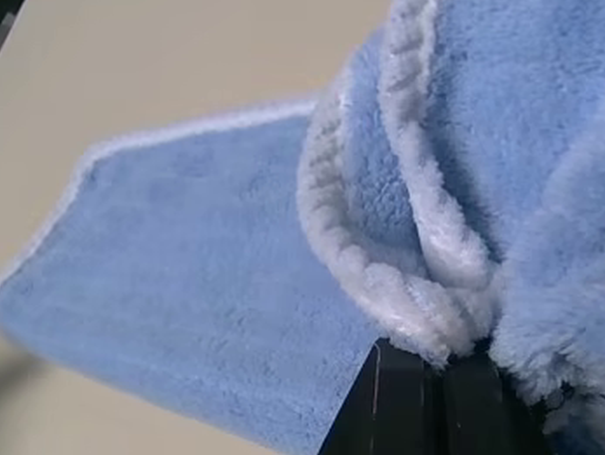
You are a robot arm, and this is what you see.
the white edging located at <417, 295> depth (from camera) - 11.3 centimeters
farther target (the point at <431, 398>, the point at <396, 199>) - the point at <396, 199>
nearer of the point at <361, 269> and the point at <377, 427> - the point at <377, 427>
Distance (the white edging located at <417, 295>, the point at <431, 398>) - 1.9 centimeters
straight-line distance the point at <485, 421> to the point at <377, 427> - 1.5 centimeters
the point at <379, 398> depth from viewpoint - 9.8 centimeters
